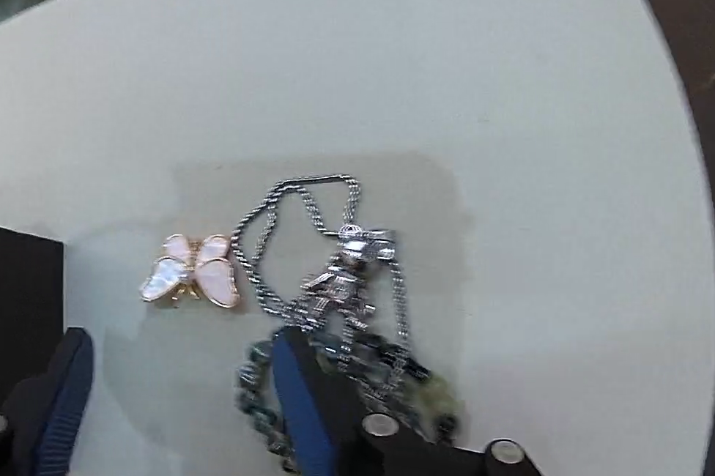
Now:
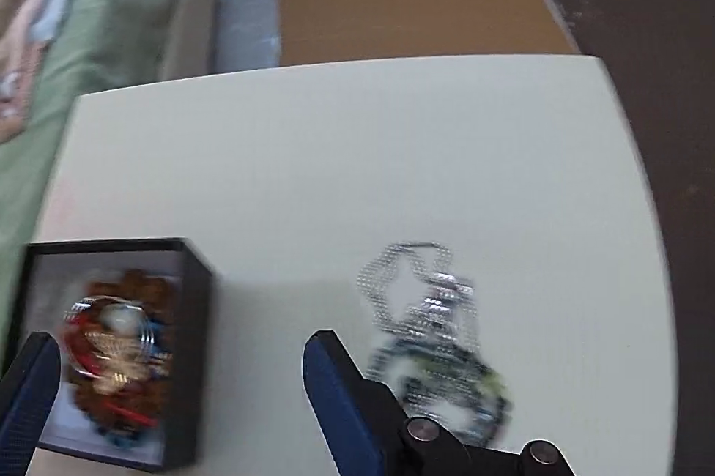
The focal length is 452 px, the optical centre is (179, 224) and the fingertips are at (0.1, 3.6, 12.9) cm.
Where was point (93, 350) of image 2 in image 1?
out of view
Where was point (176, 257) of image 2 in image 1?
out of view
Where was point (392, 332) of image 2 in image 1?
[275, 317]
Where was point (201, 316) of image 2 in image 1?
[48, 298]
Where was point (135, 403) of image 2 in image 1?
out of view
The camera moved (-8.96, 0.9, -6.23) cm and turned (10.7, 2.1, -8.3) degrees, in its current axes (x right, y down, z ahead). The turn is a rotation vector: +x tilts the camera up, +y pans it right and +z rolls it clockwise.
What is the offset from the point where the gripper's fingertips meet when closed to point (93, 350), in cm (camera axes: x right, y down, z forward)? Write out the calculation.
Same point in image 1: out of view, so can't triangulate
Depth by eye ≈ 24.6 cm
Right of the camera ≈ -4.9 cm
Down from the camera ≈ 7.1 cm
From the fingertips = (right, down, depth) - fingertips = (-4.9, 7.1, 24.6) - (0.1, 3.6, 12.9) = (-5.0, 3.5, 11.7) cm
Between the fingers? no
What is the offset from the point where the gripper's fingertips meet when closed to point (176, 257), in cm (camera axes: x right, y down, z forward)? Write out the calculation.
Same point in image 1: out of view, so can't triangulate
Depth by eye ≈ 21.7 cm
Right of the camera = (x - centre x) * depth / focal length = (176 - 179) * 21.7 / 452 = -0.1 cm
Down from the camera = (y - centre y) * depth / focal length = (257 - 224) * 21.7 / 452 = 1.6 cm
From the fingertips = (right, down, depth) - fingertips = (-0.1, 1.6, 21.7) - (0.1, 3.6, 12.9) = (-0.2, -2.0, 8.8) cm
Between the fingers? no
